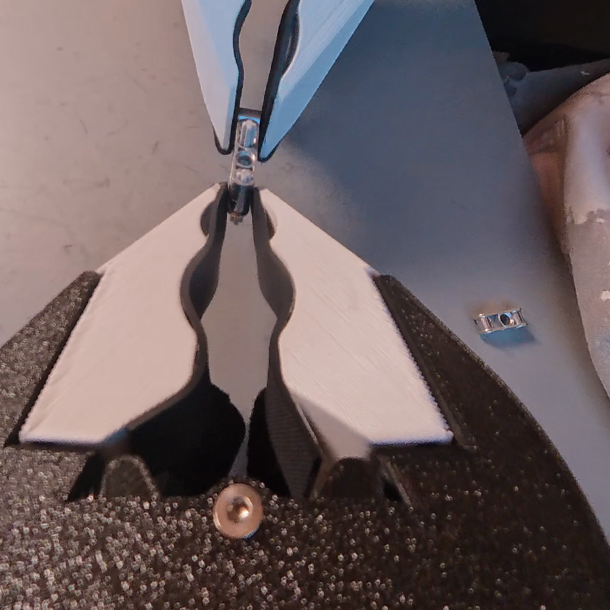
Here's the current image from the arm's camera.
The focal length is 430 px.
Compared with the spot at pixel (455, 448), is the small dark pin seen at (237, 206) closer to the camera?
no
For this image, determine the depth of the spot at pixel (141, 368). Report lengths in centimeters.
7.4 centimeters
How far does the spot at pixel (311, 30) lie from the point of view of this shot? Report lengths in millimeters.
125 millimeters
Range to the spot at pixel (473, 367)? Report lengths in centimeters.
8.3 centimeters
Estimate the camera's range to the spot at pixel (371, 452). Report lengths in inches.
2.7 inches
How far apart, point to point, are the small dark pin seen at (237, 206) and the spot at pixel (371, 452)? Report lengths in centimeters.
9.2 centimeters
